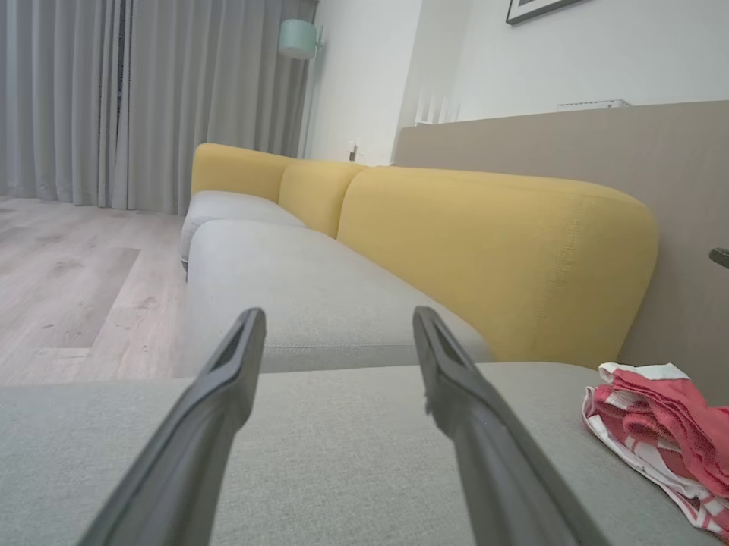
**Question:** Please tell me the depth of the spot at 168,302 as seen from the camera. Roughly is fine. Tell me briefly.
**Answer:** Around 1.4 meters.

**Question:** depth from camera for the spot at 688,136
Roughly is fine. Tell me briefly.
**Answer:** About 0.8 meters from the camera.

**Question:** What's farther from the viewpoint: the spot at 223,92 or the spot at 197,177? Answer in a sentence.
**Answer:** I think the spot at 223,92.

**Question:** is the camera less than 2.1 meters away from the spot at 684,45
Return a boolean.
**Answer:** True

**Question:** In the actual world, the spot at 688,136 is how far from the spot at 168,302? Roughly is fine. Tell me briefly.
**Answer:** 1.6 meters

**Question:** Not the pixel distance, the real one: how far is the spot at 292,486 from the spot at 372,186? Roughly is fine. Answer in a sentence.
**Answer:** It's about 1.3 meters.

